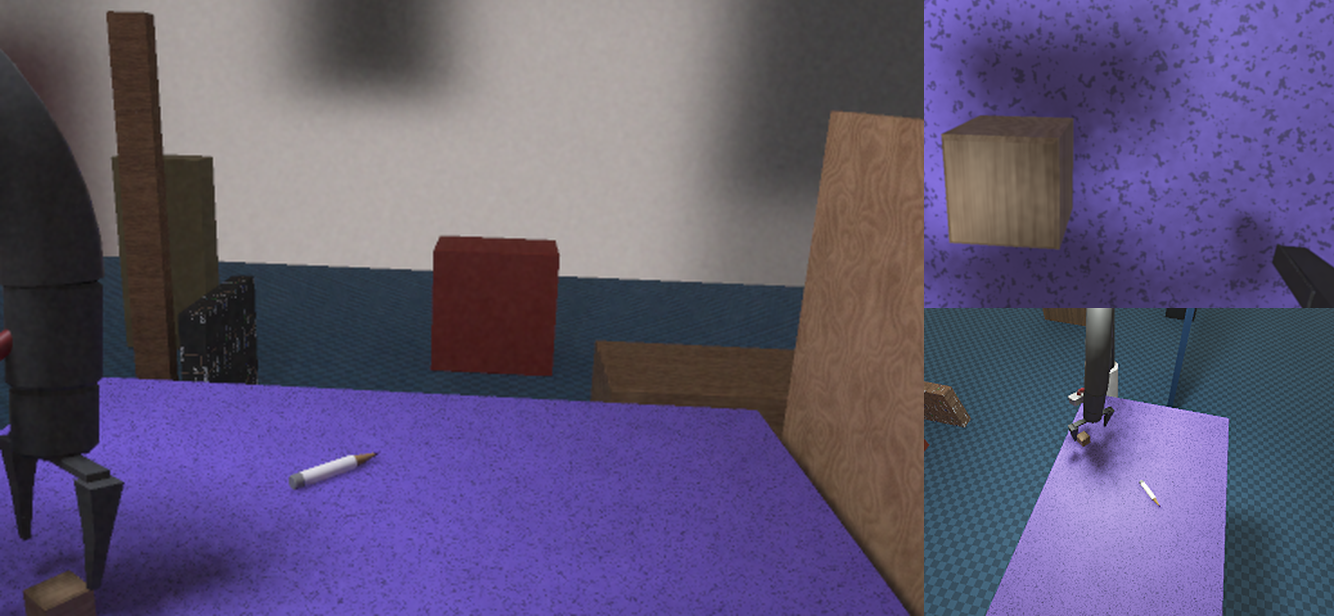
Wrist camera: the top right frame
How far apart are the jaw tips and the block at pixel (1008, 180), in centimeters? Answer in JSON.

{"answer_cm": 2.5}

